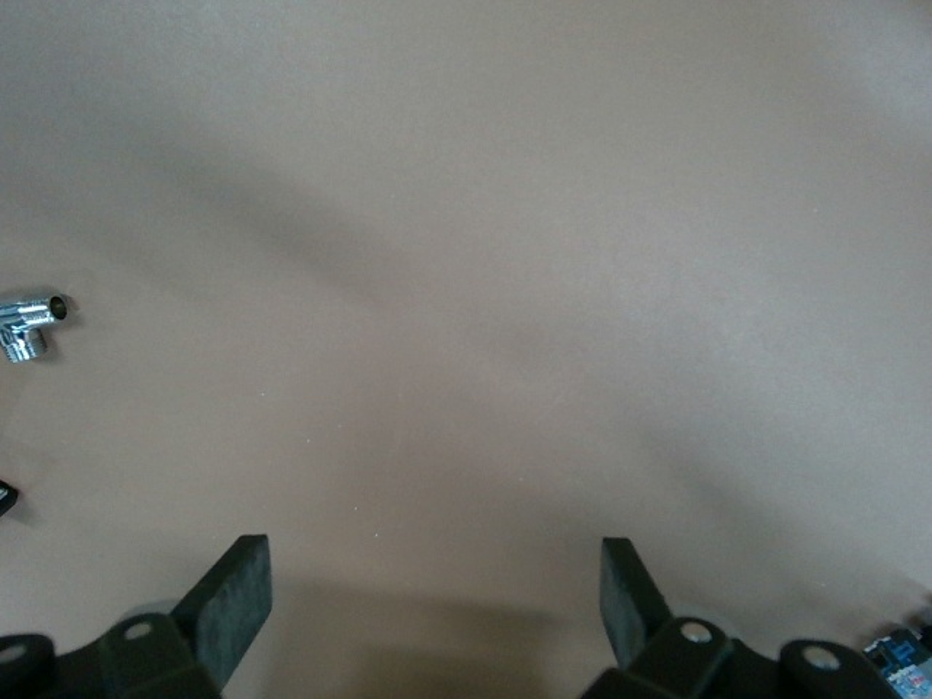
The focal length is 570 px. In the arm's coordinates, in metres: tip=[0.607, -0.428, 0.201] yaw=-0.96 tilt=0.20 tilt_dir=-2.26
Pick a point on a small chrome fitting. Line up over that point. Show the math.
Small chrome fitting: at (29, 325)
Going straight down, the gripper lands at: (436, 364)
Error right in the picture ≈ -0.237 m
Error up in the picture ≈ 0.035 m
Picture right, in the arm's axes = (cos(yaw), sin(yaw)) = (cos(-0.96), sin(-0.96)) = (0.574, -0.819)
Picture up, in the arm's axes = (-sin(yaw), cos(yaw)) = (0.819, 0.574)
Move = error right × picture right + error up × picture up = -0.237 × (0.574, -0.819) + 0.035 × (0.819, 0.574) = (-0.107, 0.214) m
Goal = tip + move = (0.607, -0.428) + (-0.107, 0.214) = (0.500, -0.214) m
Distance to move = √((-0.107)² + 0.214²) = 0.239 m
Lined up to begin with (within 0.02 m)? 0.239 ≥ 0.02, so no
